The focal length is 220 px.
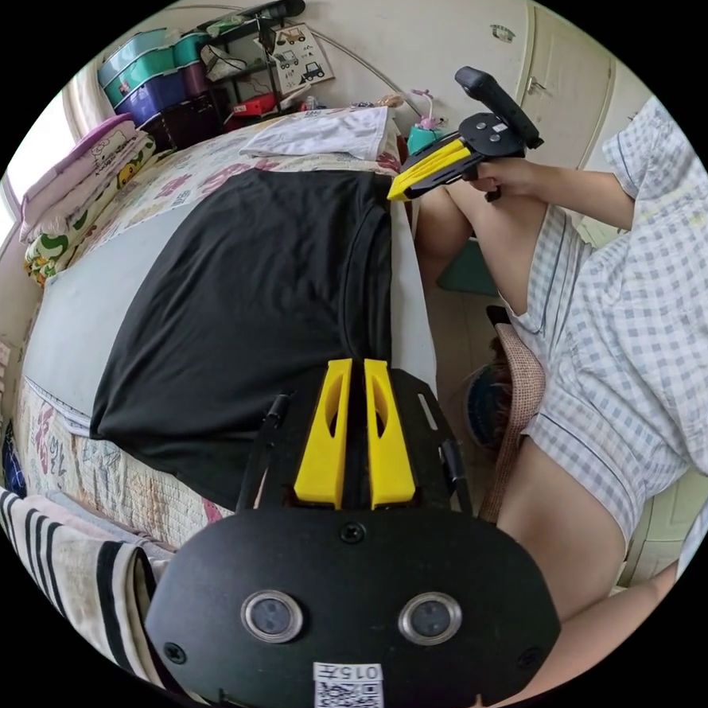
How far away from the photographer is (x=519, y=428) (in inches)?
14.06

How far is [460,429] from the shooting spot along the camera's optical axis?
0.708 m

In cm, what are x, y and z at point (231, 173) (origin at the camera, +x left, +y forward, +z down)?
(36.4, 46.8, -53.4)

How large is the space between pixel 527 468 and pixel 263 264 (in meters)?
0.493

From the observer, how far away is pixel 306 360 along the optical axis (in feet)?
0.732

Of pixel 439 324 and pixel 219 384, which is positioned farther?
pixel 439 324

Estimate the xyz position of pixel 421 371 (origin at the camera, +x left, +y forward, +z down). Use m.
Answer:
(-0.070, 0.227, 0.018)

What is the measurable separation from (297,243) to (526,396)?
1.615 feet

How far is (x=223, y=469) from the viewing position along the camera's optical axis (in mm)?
186

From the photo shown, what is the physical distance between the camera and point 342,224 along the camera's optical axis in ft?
0.968

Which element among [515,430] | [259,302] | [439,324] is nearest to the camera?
[259,302]

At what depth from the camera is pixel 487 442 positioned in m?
0.553

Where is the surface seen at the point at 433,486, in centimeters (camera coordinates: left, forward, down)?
(-2.5, 6.1, 4.2)

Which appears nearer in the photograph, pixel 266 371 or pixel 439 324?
pixel 266 371

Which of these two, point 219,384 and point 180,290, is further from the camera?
point 180,290

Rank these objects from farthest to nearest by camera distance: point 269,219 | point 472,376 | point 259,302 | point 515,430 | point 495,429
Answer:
point 472,376, point 495,429, point 515,430, point 269,219, point 259,302

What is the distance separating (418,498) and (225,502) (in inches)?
8.57

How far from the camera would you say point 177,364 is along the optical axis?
0.720ft

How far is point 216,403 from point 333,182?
1.330ft

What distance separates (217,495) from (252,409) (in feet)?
0.345

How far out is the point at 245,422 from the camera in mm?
199

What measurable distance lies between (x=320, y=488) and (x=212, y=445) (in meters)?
0.198

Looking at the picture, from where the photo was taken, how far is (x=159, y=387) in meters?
0.209
